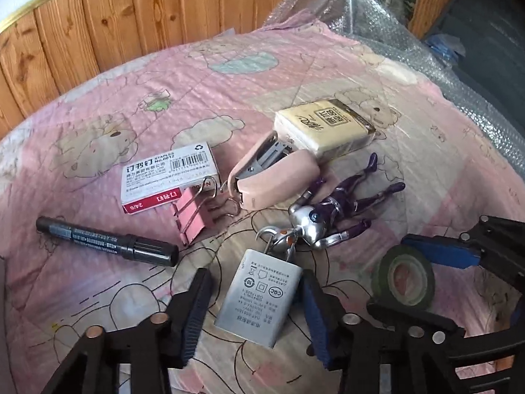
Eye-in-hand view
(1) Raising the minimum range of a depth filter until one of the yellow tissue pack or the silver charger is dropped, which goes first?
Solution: The silver charger.
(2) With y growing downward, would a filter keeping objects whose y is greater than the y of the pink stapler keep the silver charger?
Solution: Yes.
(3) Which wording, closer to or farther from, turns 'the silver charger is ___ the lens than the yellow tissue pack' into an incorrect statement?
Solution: Farther from.
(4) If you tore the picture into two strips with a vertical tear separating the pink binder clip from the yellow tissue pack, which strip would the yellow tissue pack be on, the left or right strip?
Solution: Right.
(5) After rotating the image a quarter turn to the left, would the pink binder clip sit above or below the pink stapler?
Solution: Below.
